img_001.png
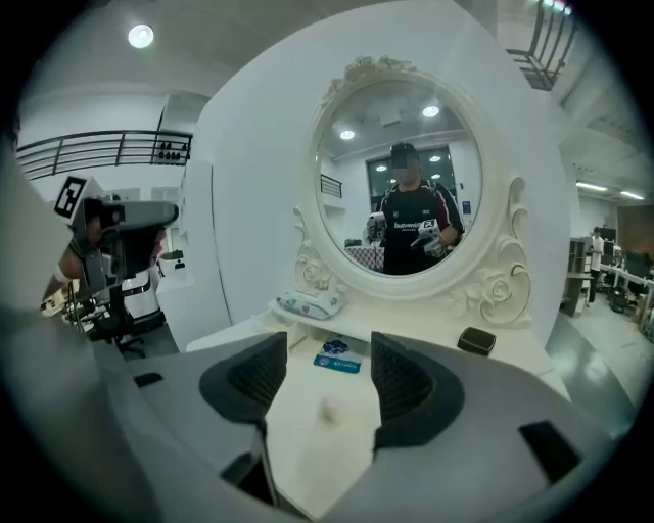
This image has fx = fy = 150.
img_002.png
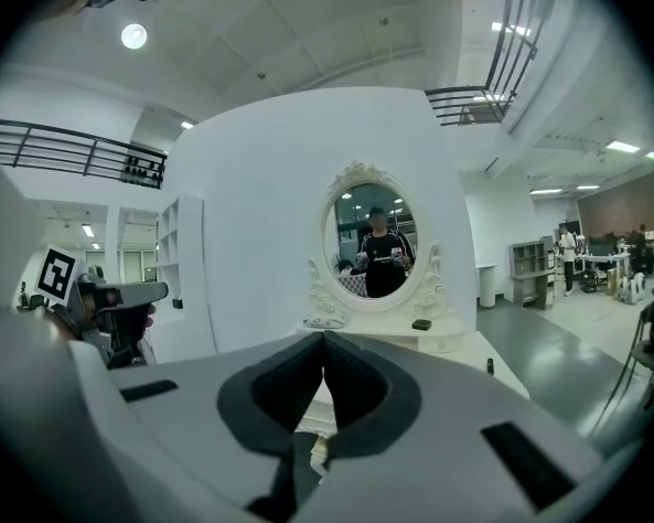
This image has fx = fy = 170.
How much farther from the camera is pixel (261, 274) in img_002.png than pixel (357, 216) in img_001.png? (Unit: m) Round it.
0.62 m
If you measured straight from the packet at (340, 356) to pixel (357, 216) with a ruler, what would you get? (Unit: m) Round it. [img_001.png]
approx. 0.39 m
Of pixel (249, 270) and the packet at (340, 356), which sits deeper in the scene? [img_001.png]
pixel (249, 270)
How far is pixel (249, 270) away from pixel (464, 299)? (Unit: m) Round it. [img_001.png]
approx. 1.00 m
